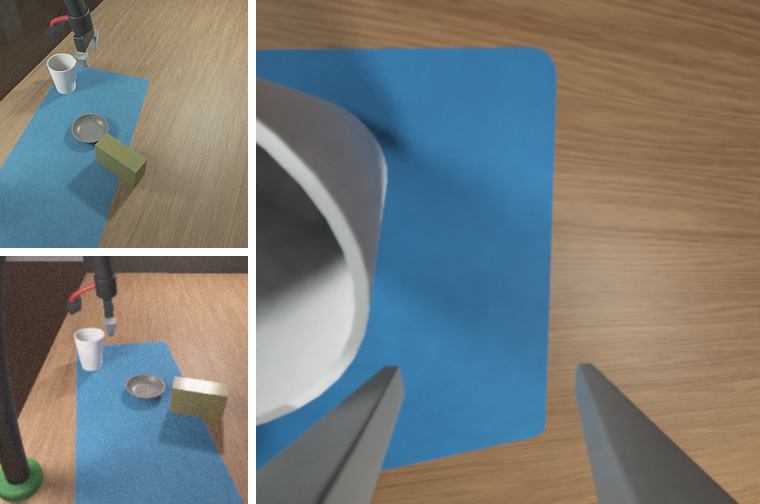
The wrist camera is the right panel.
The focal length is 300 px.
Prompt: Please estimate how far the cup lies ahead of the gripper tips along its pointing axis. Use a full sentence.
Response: Moving straight along its axis, the tool tip reaches the level of the cup after 3.5 cm.

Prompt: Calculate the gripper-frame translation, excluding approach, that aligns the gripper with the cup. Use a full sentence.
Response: Pointing the fingers straight at the cup calls for a shift of 9.4 cm left and 4.1 cm up.

